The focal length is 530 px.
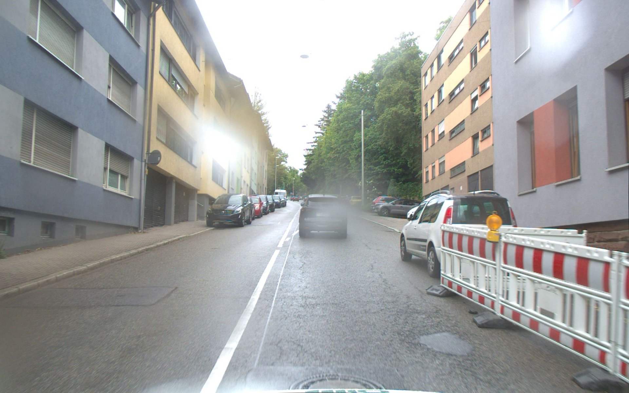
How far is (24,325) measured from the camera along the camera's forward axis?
252 inches

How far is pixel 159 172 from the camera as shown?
2450 centimetres

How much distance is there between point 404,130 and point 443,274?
53786 mm

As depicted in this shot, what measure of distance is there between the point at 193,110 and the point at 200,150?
2.29 meters

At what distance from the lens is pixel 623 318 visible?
4.33 m

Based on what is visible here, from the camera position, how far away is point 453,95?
39.6 metres

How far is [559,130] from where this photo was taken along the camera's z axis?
38.2 ft

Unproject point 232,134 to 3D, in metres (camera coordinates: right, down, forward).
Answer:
(-7.46, -4.85, 45.31)

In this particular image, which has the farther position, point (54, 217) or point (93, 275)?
point (54, 217)

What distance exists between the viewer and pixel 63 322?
6502mm

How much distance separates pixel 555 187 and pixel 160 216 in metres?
18.6

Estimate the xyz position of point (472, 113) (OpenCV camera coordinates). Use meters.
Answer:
(9.83, -4.86, 34.00)

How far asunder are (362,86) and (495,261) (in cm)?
6775

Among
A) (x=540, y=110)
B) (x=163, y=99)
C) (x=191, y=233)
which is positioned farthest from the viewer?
(x=163, y=99)

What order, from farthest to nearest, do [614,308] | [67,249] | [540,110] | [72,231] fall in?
[72,231] → [67,249] → [540,110] → [614,308]

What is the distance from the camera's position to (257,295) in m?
8.29

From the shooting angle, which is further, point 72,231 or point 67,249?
point 72,231

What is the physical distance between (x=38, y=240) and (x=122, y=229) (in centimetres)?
595

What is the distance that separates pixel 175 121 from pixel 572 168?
19205mm

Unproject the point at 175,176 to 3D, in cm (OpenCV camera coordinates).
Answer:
(-706, -79, 2585)

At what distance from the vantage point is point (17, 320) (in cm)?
661

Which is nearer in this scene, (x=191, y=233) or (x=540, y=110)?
(x=540, y=110)

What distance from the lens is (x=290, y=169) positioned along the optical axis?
19057 mm
